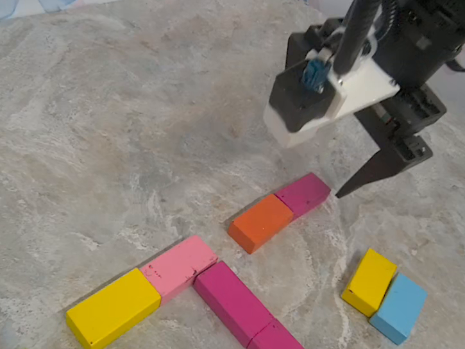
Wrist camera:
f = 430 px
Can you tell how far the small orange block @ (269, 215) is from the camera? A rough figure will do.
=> 39cm
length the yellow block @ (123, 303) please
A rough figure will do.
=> 6cm
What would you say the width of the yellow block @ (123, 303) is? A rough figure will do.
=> 3cm
